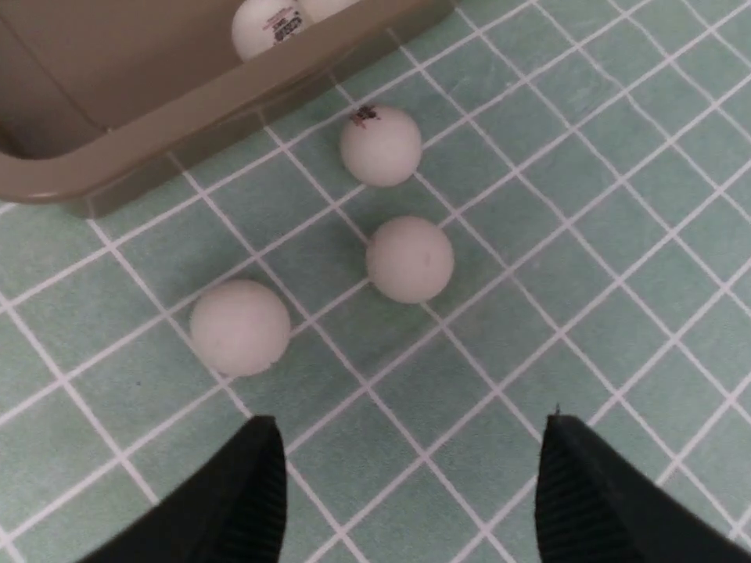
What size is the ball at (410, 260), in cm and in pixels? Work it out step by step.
Real span ~ 3.8 cm
Edge pixels: (370, 240), (449, 279)
Span in pixels = sqrt((449 - 370)**2 + (279 - 240)**2) = 88 px
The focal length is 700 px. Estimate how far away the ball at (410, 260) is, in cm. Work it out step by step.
Distance from the camera = focal length * real span / span in pixels = 700 * 3.8 / 88 = 30.2 cm
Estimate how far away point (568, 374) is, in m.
0.333
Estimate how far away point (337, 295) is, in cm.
32.0
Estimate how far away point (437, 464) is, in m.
0.301
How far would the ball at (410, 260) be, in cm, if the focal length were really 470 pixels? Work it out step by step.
Distance from the camera = focal length * real span / span in pixels = 470 * 3.8 / 88 = 20.3 cm
